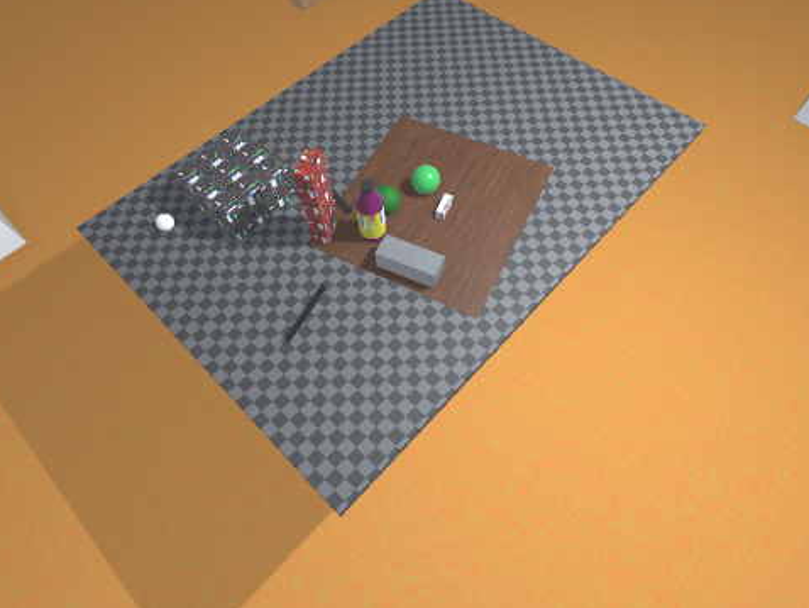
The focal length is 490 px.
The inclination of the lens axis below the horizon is 61°.
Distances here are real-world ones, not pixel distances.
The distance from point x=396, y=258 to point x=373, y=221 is 9.8 centimeters.
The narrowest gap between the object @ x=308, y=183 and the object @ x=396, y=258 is 12.6 centimeters.
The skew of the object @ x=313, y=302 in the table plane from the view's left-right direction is 62°.
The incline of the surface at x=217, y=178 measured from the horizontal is 0°.
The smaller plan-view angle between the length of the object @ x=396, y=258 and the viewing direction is 62°.
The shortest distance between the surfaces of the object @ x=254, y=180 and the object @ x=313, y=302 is 24.0 centimeters.
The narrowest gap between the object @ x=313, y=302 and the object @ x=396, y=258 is 12.4 centimeters.
